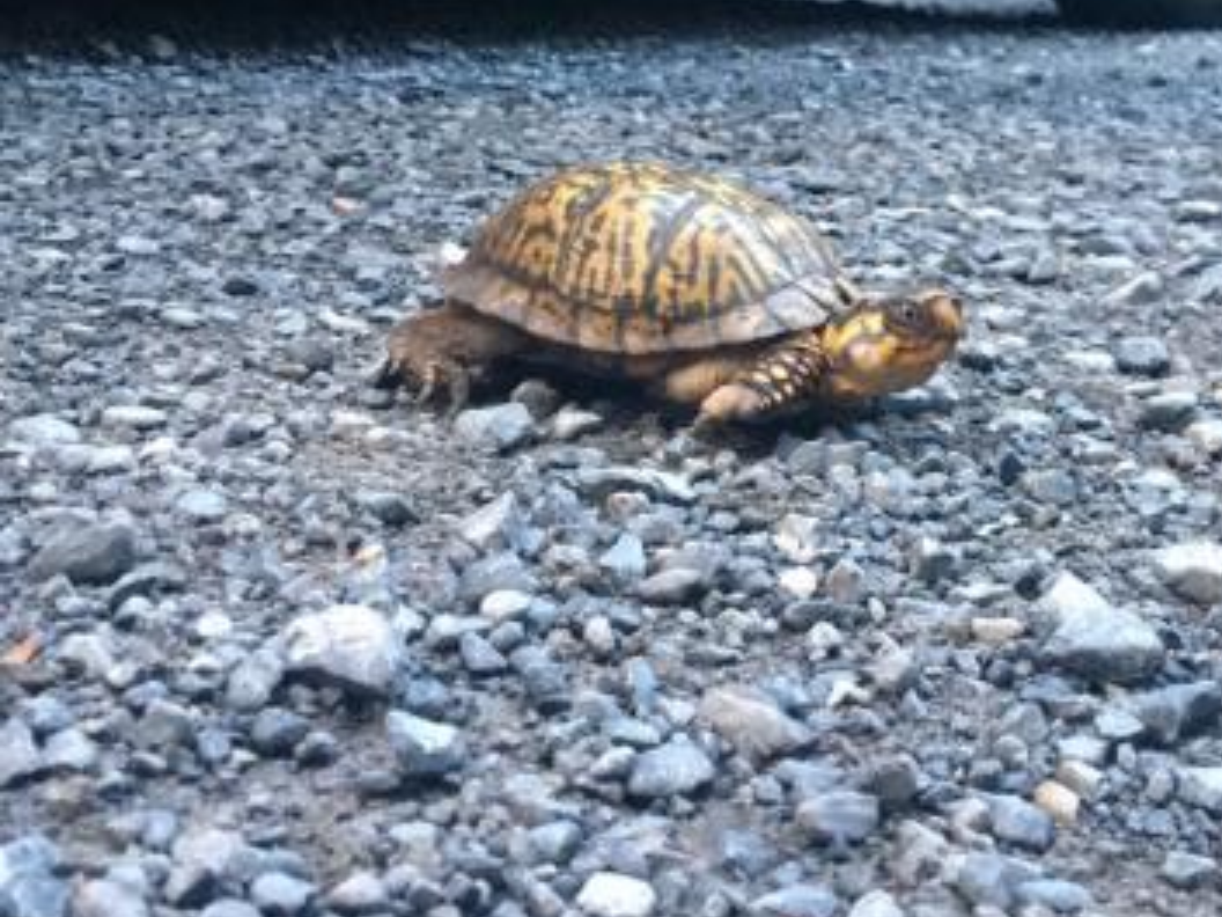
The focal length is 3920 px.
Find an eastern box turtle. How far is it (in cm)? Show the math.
Position in the image: (668, 300)
Endpoints: (404, 321), (959, 321)
Apparent size = 959 − 404 = 555 px
Actual size ≈ 18.0 cm
Depth = focal length × actual size ÷ apparent size = 3920 × 18.0 ÷ 555 = 127.1 cm
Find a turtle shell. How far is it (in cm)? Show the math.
Position in the image: (647, 262)
Endpoints: (449, 269), (848, 279)
Apparent size = √((848 − 449)² + (279 − 269)²) = 399 px
Actual size ≈ 13.0 cm
Depth = focal length × actual size ÷ apparent size = 3920 × 13.0 ÷ 399 = 127.7 cm
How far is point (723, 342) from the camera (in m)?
1.244
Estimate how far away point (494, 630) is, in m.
1.085
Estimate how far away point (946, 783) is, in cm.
104.1
